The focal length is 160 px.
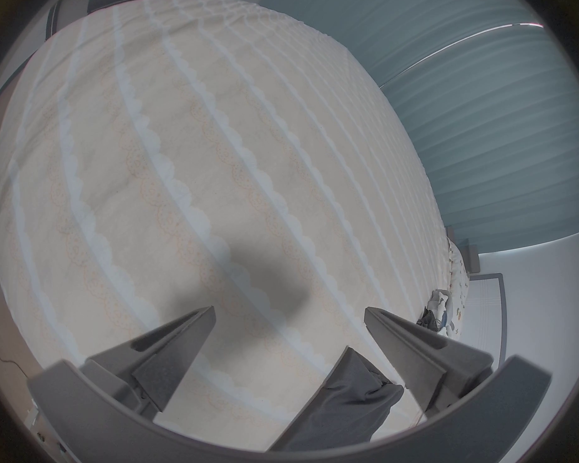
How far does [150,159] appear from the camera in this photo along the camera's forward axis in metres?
0.104

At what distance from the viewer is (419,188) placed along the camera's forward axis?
1.849 ft

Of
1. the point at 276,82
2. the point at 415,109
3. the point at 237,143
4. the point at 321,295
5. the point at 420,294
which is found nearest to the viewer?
the point at 237,143

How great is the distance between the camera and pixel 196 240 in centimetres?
11.9

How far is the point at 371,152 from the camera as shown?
326 mm

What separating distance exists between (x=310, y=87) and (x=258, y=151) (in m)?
0.224

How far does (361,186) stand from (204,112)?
255 mm

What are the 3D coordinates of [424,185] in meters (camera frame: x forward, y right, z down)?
(0.664, 0.685, -0.236)

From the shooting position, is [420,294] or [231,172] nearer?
[231,172]

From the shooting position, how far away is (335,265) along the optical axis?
0.651ft

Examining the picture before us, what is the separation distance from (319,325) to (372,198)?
0.238 meters

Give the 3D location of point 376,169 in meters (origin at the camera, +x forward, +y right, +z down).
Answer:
(0.321, 0.192, -0.136)

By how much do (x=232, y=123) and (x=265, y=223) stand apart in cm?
11.6

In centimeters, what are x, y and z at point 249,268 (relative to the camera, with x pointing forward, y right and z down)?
(13.9, -3.5, 3.3)

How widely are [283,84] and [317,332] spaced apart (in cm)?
36.0

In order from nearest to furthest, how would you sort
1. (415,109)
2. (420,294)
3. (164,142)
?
(164,142) < (420,294) < (415,109)

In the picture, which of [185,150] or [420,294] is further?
[420,294]

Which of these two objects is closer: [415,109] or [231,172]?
[231,172]

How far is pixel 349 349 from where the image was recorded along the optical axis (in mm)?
186

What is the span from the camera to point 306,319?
0.534 ft

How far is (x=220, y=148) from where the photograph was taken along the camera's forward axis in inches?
5.57

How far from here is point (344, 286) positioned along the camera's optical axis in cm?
20.2

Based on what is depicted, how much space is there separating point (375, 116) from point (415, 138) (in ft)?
3.065
